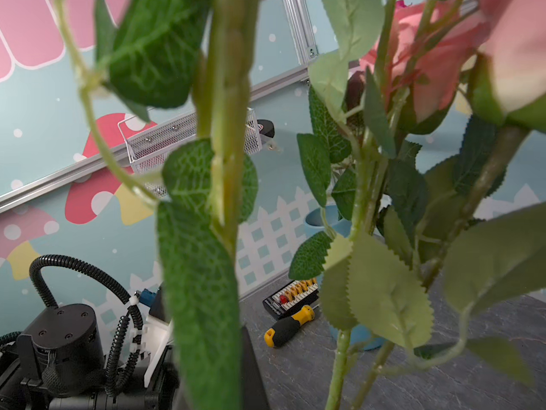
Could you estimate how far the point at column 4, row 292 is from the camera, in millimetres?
516 millimetres.
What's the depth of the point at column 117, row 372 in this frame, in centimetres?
About 27.2 centimetres.
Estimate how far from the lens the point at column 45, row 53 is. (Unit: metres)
Its depth is about 0.480 metres.
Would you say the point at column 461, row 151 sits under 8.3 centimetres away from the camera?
No.
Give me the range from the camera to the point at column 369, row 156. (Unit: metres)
Around 0.143 metres.
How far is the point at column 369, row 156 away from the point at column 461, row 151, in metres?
It's about 0.038 metres.
